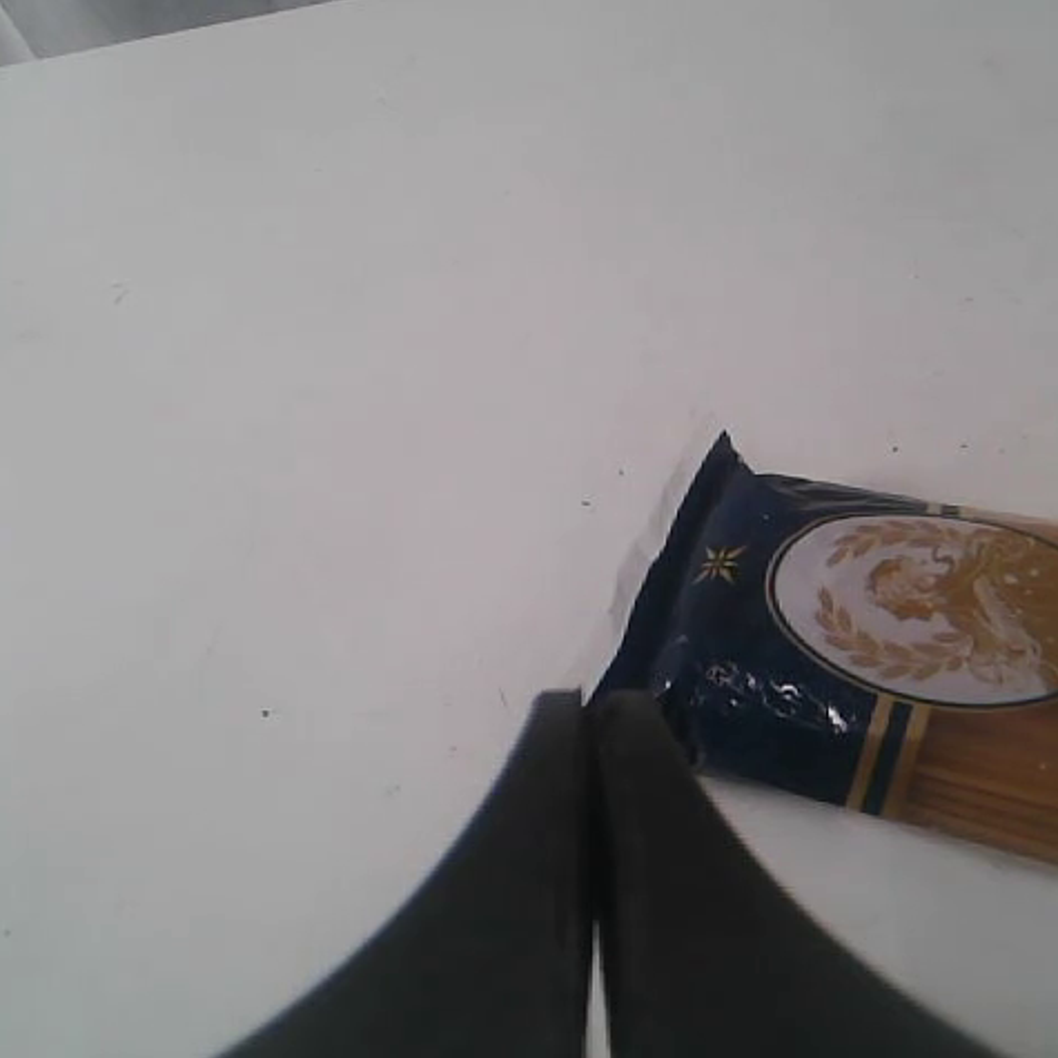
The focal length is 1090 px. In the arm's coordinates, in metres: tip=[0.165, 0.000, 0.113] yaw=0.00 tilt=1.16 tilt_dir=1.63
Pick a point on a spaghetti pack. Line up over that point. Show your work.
Spaghetti pack: pixel (1027, 707)
Where the gripper would land: below the picture
Gap right in the picture: about 0.074 m
Gap up in the picture: about 0.062 m
Picture right, in the arm's axes = (cos(yaw), sin(yaw)) = (cos(0.00), sin(0.00)) = (1.000, 0.000)
Picture up, in the arm's axes = (-sin(yaw), cos(yaw)) = (0.000, 1.000)
Move = gap right * picture right + gap up * picture up = 0.074 * (1.000, 0.000) + 0.062 * (0.000, 1.000) = (0.074, 0.062) m
New position = tip + move = (0.165, 0.000) + (0.074, 0.062) = (0.239, 0.062) m
Distance to move = sqrt(0.074^2 + 0.062^2) = 0.097 m
Lined up before the move (within 0.02 m)? 0.097 >= 0.02, so no
